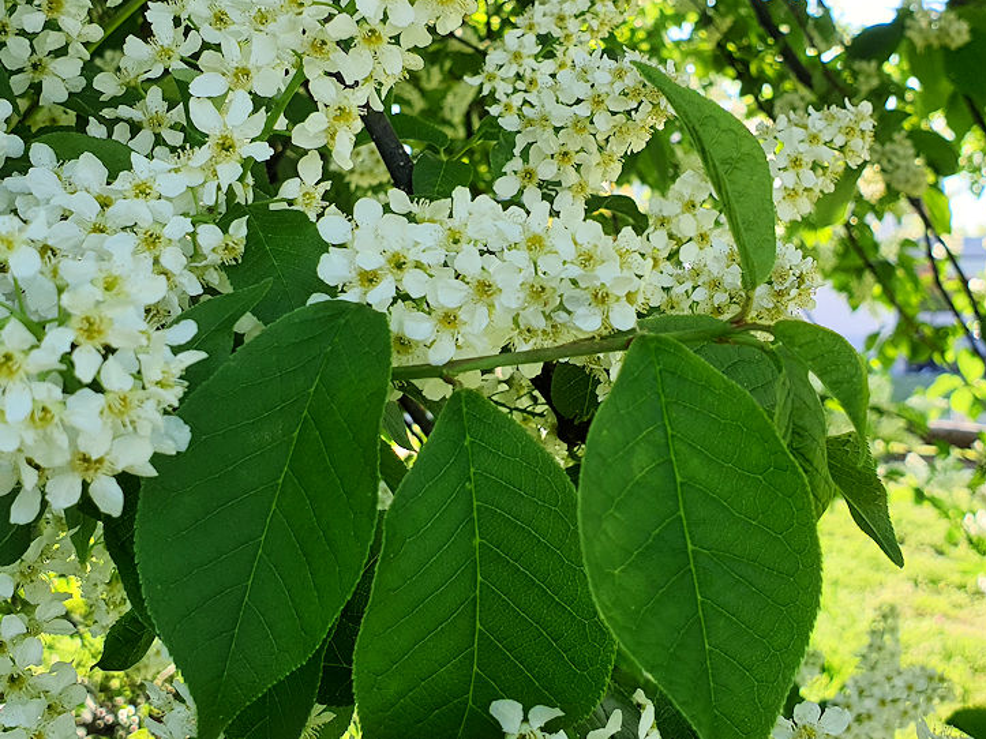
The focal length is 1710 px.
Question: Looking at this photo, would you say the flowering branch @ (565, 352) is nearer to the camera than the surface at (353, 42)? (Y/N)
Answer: Y

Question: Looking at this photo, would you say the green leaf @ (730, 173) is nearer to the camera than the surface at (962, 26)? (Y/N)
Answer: Y

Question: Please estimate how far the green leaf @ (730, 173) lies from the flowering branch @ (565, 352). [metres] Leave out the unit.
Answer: 0.050

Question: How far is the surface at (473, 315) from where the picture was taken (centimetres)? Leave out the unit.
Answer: 36.4

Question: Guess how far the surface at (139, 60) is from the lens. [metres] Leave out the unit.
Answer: 0.440

